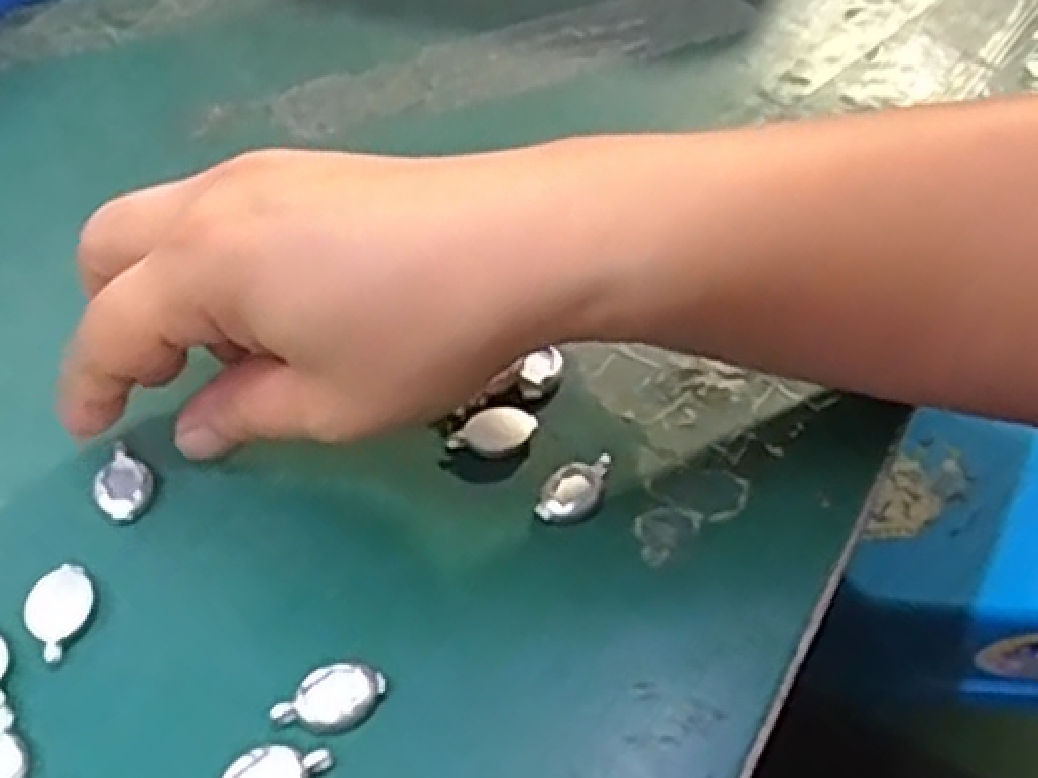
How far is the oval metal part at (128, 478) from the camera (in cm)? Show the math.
Edges: (145, 461), (102, 513)
Physical size ≈ 1.7 cm
Size in the image = sqrt((145 - 102)^2 + (513 - 461)^2) = 67 px
Focal length ≈ 1190 px
Depth = focal length * physical size / size in the image = 1190 * 1.7 / 67 = 30.2 cm
